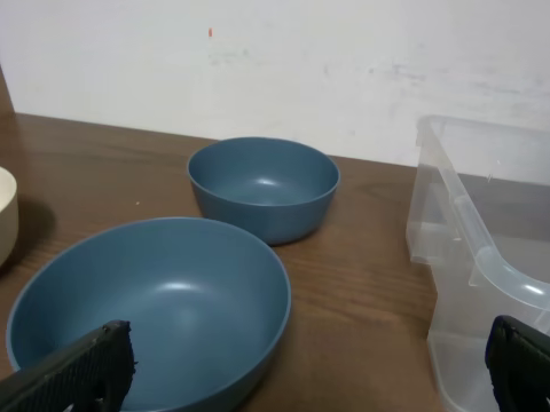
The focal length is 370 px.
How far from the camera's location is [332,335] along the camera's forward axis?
0.299 meters

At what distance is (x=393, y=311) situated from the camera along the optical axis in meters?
0.324

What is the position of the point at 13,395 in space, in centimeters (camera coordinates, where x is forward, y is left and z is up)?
(6.6, 4.4, -3.2)

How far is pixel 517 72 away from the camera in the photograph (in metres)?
0.493

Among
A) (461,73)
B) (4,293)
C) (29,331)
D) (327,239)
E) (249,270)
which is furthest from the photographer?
(461,73)

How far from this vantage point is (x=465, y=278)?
21.5 cm

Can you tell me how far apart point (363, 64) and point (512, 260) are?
0.325m

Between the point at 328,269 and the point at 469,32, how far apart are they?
379mm

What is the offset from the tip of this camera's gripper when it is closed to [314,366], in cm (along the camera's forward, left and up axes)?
(18.0, -2.3, -8.6)

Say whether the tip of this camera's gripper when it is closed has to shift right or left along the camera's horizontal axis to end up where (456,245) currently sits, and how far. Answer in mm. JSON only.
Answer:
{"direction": "right", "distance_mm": 114}

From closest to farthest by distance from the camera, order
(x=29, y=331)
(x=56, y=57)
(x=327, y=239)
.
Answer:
1. (x=29, y=331)
2. (x=327, y=239)
3. (x=56, y=57)

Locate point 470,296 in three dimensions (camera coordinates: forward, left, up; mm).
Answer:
(210, -115, -54)

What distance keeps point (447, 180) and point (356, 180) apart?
0.277 meters

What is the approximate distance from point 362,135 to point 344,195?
13.6cm

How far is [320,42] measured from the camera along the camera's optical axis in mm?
520

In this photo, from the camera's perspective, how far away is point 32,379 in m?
0.070

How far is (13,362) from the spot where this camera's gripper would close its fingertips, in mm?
171

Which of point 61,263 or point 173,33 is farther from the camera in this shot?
point 173,33

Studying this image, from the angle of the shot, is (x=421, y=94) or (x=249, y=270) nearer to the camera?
(x=249, y=270)

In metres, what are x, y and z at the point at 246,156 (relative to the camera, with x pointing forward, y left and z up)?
(0.474, 0.034, 0.063)

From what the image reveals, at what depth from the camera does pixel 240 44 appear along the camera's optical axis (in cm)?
54.0

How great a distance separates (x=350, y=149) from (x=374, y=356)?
0.378 meters

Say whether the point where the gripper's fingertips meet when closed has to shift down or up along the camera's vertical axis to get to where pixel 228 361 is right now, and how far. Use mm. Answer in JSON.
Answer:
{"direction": "down", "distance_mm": 77}

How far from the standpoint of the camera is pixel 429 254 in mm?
363

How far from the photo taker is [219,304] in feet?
1.007

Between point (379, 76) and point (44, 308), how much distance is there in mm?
484
